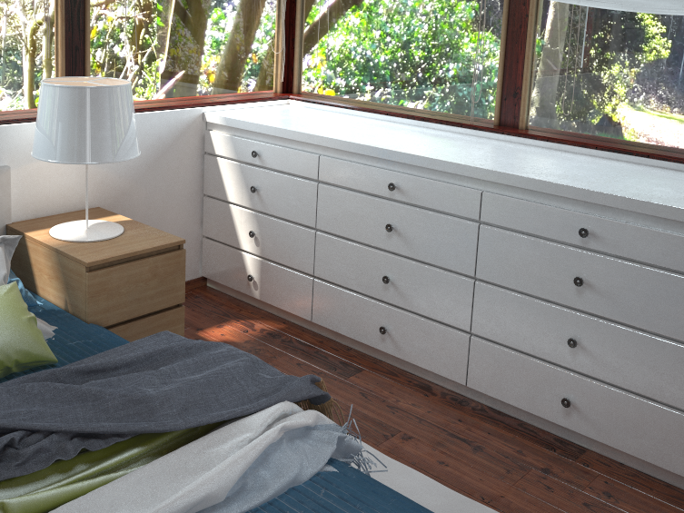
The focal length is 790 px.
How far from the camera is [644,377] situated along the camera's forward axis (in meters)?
2.60

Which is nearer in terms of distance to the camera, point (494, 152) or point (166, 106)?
point (494, 152)

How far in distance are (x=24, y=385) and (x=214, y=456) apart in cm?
52

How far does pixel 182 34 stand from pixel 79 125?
1129mm

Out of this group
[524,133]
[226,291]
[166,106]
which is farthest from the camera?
[226,291]

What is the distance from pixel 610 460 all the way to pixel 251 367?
1.28 m

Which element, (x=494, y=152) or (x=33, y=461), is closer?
(x=33, y=461)

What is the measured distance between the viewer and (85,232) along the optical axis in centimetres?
300

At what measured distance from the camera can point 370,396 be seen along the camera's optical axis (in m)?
3.07

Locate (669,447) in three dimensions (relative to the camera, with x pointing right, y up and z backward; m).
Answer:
(1.00, -0.57, -2.61)

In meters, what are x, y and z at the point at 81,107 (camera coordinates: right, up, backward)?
(-0.93, 0.52, -2.74)

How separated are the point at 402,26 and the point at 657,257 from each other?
1.80 m

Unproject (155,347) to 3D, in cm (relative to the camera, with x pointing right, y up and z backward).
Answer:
(-55, -27, -240)

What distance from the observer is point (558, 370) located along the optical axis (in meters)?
2.80

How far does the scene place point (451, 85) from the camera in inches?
143

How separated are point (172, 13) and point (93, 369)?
2.05 metres

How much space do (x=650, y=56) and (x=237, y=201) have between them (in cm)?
188

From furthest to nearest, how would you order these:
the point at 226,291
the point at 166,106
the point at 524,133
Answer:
the point at 226,291 > the point at 166,106 > the point at 524,133

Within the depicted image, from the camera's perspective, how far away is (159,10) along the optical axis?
3554 mm

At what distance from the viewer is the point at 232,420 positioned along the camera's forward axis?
2113 millimetres

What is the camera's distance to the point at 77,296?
9.22ft

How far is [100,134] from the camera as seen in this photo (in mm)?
2783

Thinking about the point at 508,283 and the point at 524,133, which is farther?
the point at 524,133
